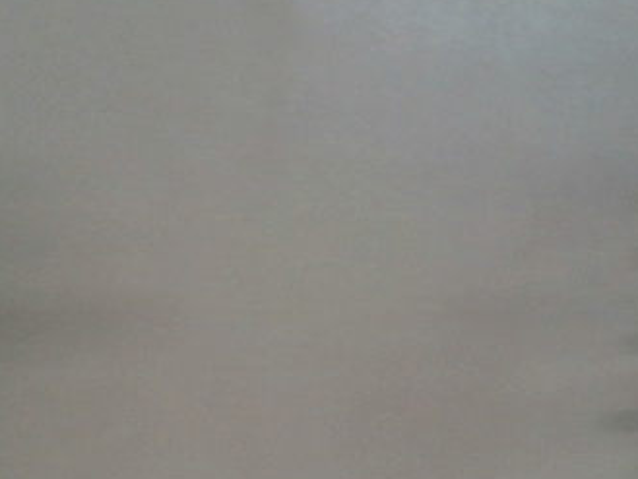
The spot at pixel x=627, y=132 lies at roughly 60 cm from the camera.
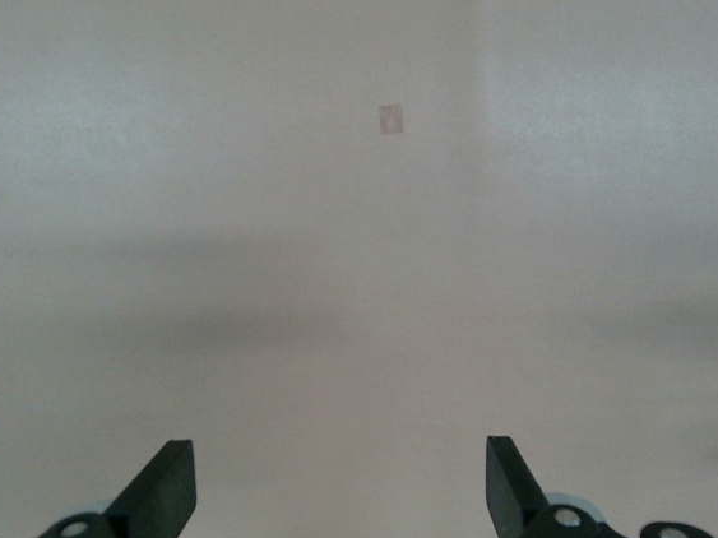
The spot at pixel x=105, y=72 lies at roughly 53 cm from the camera.
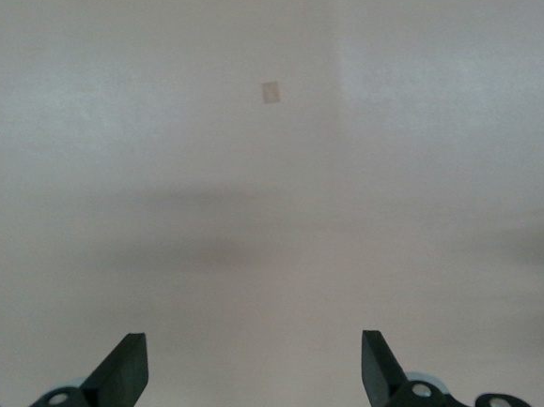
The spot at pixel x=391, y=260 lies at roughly 55 cm from the camera.
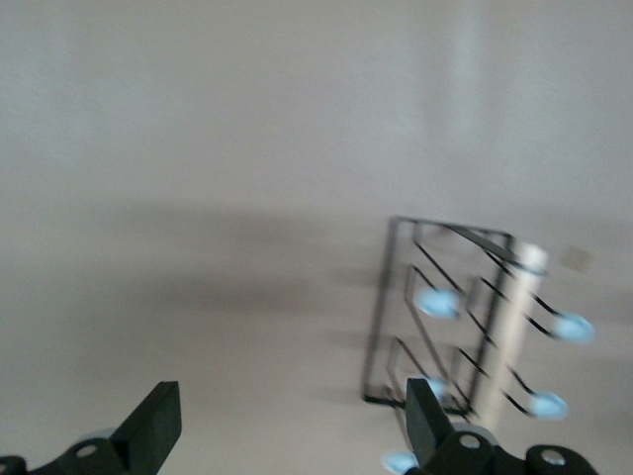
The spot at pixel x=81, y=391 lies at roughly 49 cm from the camera.
